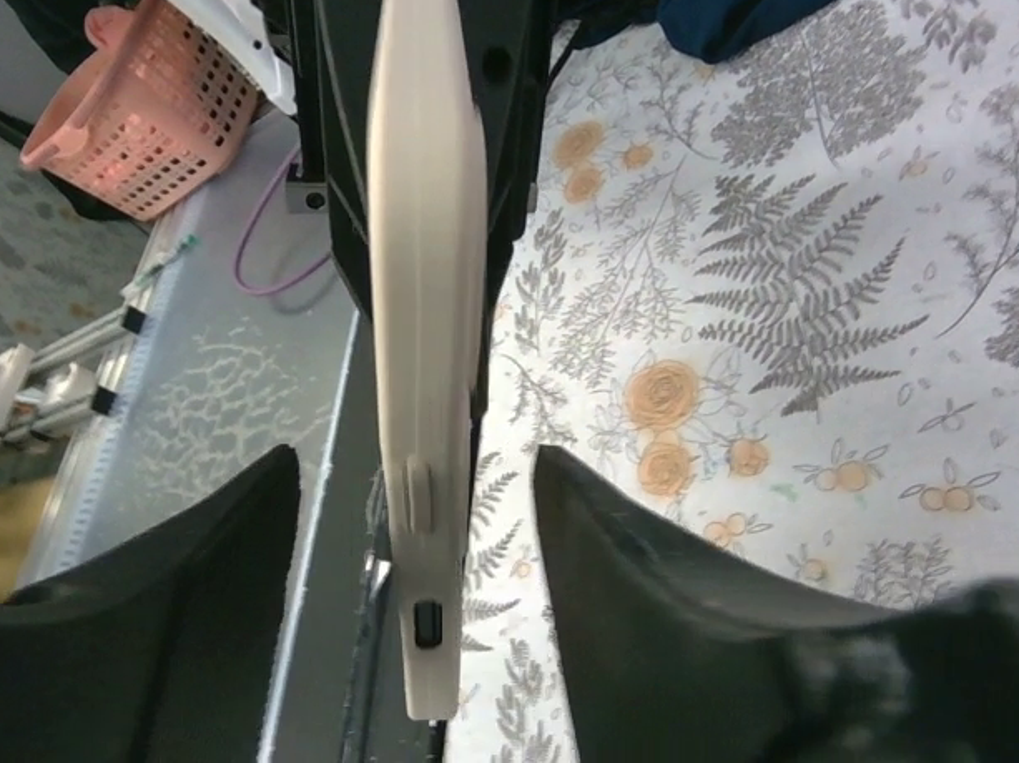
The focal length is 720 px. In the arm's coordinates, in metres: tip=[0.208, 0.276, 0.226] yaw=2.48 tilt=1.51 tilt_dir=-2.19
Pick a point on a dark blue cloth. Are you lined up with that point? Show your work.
Dark blue cloth: at (722, 7)
Spot straight below the gripper: (758, 662)
Error right in the picture: about 0.087 m (measured parallel to the ground, though from here the point appears left of the landing spot)
Error up in the picture: about 0.354 m
Picture right, in the arm's axes = (cos(yaw), sin(yaw)) = (cos(2.48), sin(2.48)) = (-0.789, 0.614)
Picture up, in the arm's axes = (-sin(yaw), cos(yaw)) = (-0.614, -0.789)
Move = error right * picture right + error up * picture up = 0.087 * (-0.789, 0.614) + 0.354 * (-0.614, -0.789) = (-0.286, -0.226) m
New position = tip + move = (0.208, 0.276) + (-0.286, -0.226) = (-0.078, 0.050) m
Length of the move = sqrt((-0.286)^2 + (-0.226)^2) = 0.365 m
Lined up (within 0.02 m)? 0.365 >= 0.02, so no
